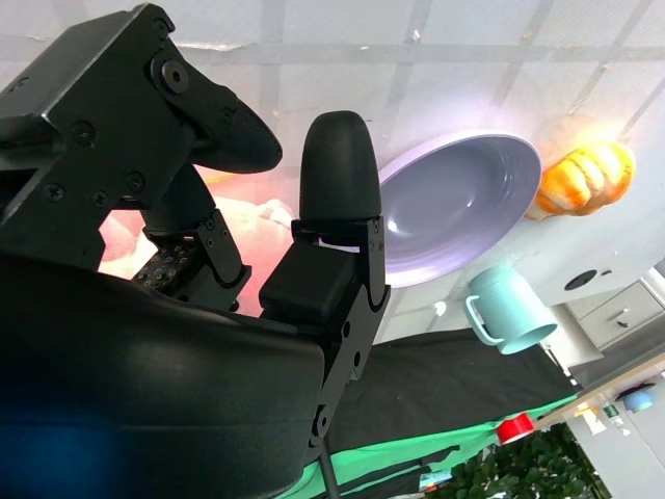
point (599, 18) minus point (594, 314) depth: -167.4 cm.
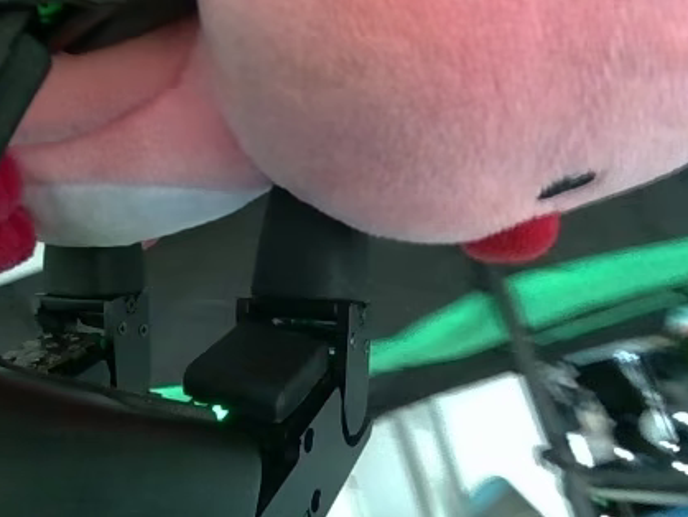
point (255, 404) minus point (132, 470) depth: 3.9 cm.
